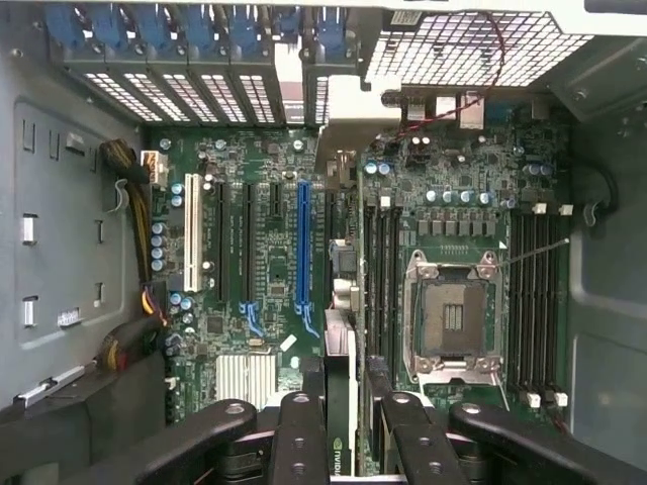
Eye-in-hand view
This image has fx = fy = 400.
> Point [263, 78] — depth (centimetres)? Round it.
Roughly 21 cm.
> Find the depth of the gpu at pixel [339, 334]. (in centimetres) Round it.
Roughly 14 cm.
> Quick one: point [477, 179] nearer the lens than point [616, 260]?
Nope.
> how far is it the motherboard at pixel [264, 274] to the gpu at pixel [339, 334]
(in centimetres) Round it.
Roughly 17 cm.
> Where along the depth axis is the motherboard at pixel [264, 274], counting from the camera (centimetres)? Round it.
Roughly 30 cm.
